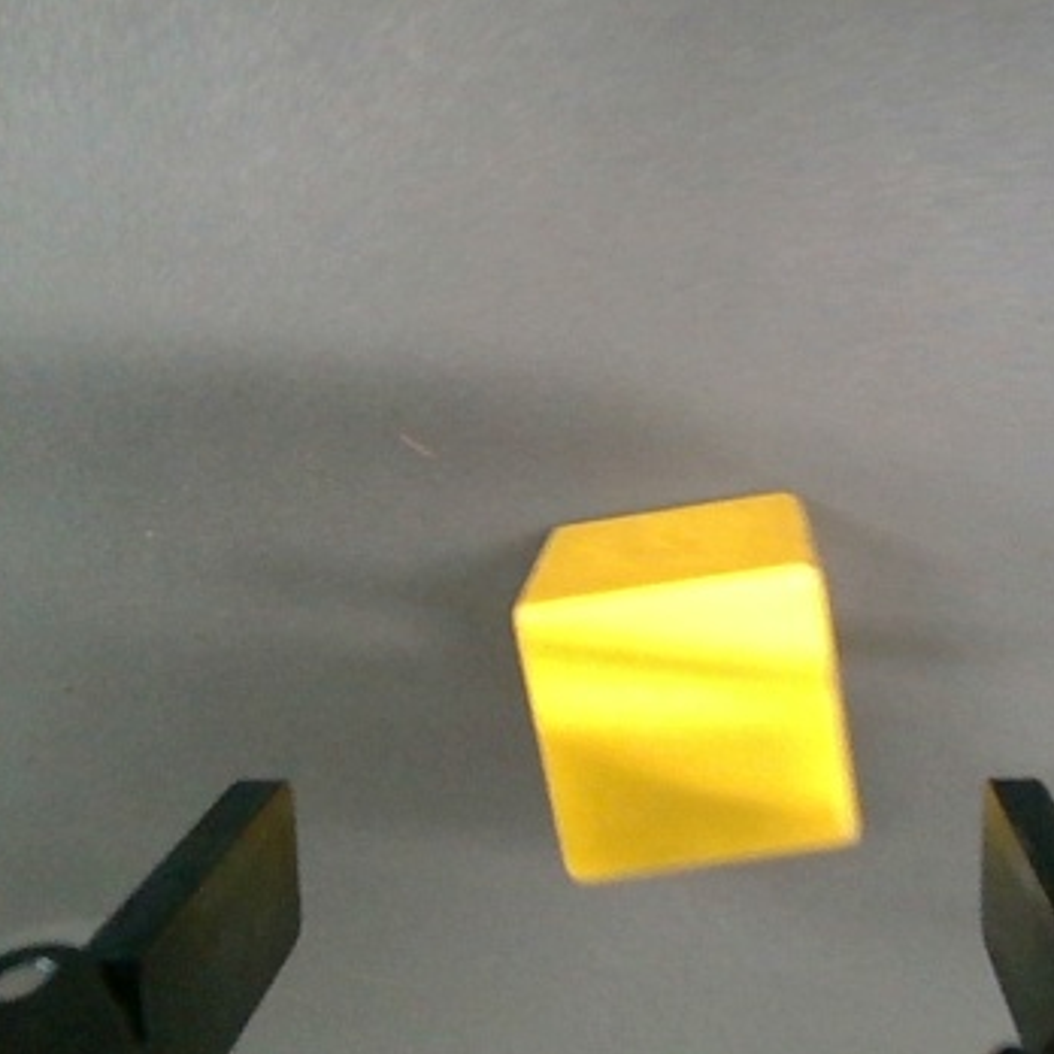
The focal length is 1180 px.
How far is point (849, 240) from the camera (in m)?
0.222
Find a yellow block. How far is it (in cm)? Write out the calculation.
Pixel: (673, 628)
Edge pixels: (534, 711), (833, 665)
Apparent size = sqrt((833 - 534)^2 + (711 - 665)^2) = 303 px
Real size: about 4.8 cm
Depth = focal length * real size / apparent size = 1180 * 4.8 / 303 = 18.7 cm
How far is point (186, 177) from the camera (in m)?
0.220
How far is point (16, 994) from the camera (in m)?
0.103
